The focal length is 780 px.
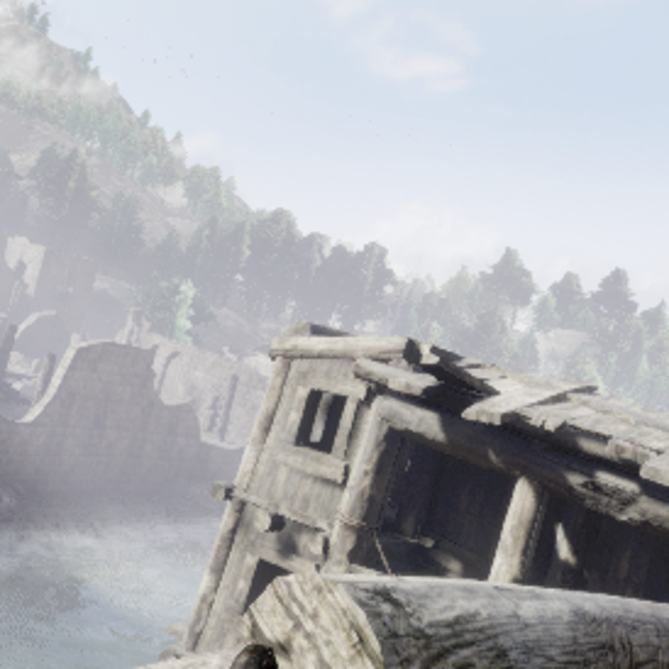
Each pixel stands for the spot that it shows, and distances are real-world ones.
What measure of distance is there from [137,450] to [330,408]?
23575 millimetres

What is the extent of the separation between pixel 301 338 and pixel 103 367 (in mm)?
21852

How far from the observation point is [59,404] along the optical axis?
31.0 m

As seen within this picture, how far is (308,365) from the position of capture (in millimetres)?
12916

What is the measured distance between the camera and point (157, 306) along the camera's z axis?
7455cm

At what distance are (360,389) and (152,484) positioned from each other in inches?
1079

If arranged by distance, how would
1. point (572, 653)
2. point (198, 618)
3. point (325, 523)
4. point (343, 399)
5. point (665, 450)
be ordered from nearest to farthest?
point (572, 653)
point (665, 450)
point (325, 523)
point (198, 618)
point (343, 399)

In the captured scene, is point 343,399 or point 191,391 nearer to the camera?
point 343,399

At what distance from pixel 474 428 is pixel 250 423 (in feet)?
123

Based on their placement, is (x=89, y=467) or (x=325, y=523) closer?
(x=325, y=523)

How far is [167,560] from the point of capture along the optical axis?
1236 inches

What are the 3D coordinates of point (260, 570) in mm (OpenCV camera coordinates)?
(-1282, 3806, 12746)

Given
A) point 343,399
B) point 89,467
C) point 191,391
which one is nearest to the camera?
point 343,399

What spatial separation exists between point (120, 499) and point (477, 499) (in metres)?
25.2

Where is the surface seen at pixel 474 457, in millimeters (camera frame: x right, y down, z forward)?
(1719, 1623, 11003)

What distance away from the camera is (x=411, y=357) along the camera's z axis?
1184cm

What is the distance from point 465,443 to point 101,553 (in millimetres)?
22068

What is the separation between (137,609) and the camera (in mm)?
26067

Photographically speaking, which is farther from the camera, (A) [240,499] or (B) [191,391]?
(B) [191,391]

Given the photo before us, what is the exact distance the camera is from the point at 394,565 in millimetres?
12484

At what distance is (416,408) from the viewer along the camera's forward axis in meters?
11.5

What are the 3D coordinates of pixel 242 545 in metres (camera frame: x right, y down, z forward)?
(-1.58, 3.48, 12.92)

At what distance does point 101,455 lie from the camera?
111ft
